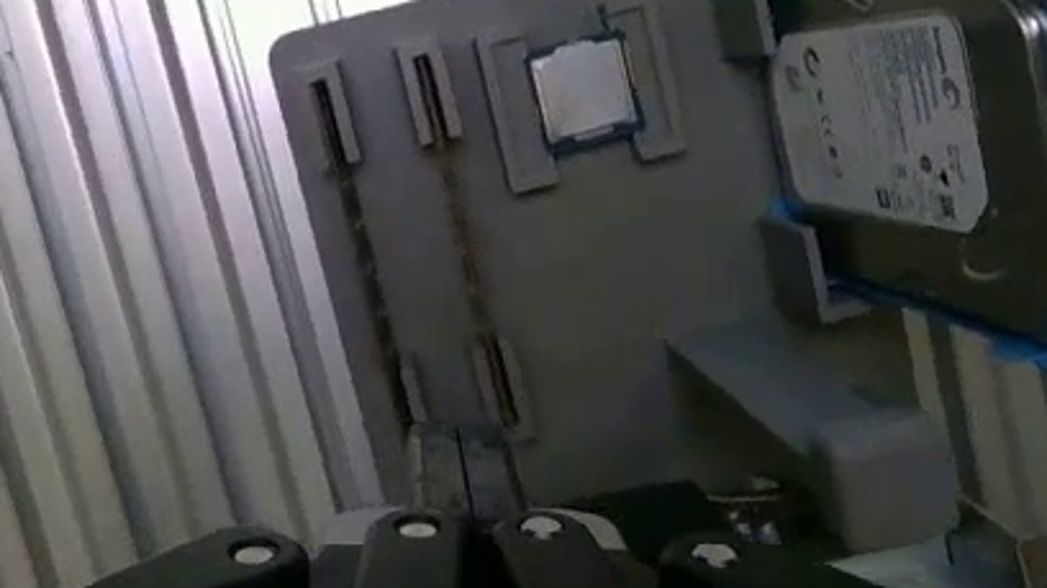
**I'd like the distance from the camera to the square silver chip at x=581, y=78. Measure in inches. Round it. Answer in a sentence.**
Seen from the camera, the square silver chip at x=581, y=78 lies at a depth of 14 inches.

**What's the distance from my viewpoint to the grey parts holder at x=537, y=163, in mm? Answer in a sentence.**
In this image, the depth of the grey parts holder at x=537, y=163 is roughly 357 millimeters.

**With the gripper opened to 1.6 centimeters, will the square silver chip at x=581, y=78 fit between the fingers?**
no

